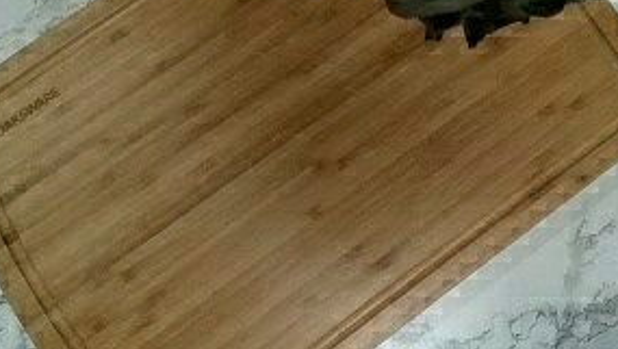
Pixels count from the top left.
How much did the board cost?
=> I can't tell the board's price from the photo.
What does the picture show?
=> A wooden cutting board with a groove around its edge lies on a marble-patterned surface, with a dark, jagged-edged object, probably the gripper, at the top of the view.
Say how far the spot at (248, 81) is from the bare bamboo cutting board located at (304, 213). Answer in cm.
=> 9.5 centimetres
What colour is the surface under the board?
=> White with grey veins
